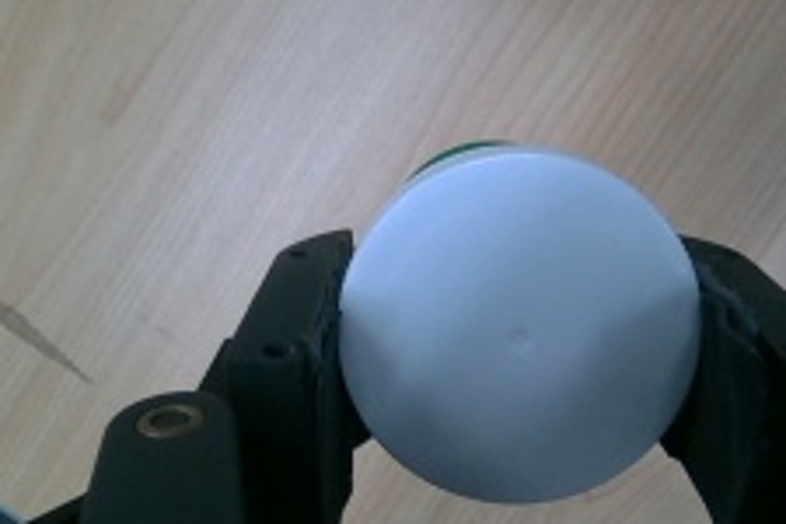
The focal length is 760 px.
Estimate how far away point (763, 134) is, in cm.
24.7
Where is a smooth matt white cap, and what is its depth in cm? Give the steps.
Position in the image: (525, 319)
Edges: (518, 148), (518, 501)
Size in pixels = 501 - 148 = 353 px
Physical size ≈ 4.3 cm
Distance = focal length * physical size / size in pixels = 760 * 4.3 / 353 = 9.3 cm
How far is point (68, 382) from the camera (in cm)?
29.5
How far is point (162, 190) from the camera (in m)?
0.274
